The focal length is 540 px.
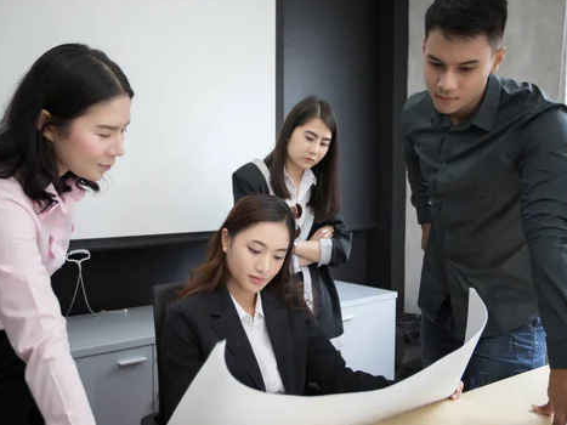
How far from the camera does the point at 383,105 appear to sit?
3.35 m

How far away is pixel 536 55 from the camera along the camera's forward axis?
2642 millimetres

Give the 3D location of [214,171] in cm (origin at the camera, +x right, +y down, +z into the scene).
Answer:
(-32, -19, 249)

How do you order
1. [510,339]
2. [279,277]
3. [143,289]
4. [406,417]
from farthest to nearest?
[143,289]
[279,277]
[510,339]
[406,417]

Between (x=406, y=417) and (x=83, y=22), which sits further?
(x=83, y=22)

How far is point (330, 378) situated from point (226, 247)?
445 millimetres

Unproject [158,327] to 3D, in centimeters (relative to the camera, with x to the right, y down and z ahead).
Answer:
(-32, 30, 138)

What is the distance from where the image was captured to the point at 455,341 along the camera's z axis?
1446mm

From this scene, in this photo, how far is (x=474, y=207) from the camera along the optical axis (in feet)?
4.38

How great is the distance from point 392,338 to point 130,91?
7.19 feet

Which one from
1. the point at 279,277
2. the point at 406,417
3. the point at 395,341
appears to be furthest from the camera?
the point at 395,341

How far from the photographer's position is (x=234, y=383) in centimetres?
66

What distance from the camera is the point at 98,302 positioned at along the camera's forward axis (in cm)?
232

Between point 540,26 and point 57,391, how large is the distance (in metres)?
2.69

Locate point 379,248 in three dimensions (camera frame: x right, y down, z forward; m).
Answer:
(0.60, 0.23, 3.41)

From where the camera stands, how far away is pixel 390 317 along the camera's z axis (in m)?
2.82

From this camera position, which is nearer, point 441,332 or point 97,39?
point 441,332

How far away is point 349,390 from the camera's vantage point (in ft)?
4.36

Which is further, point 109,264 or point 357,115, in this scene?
point 357,115

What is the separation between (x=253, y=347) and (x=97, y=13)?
1486 millimetres

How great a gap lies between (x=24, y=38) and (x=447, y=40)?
1.53m

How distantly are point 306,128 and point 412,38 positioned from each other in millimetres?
1699

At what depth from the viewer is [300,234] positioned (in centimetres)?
197
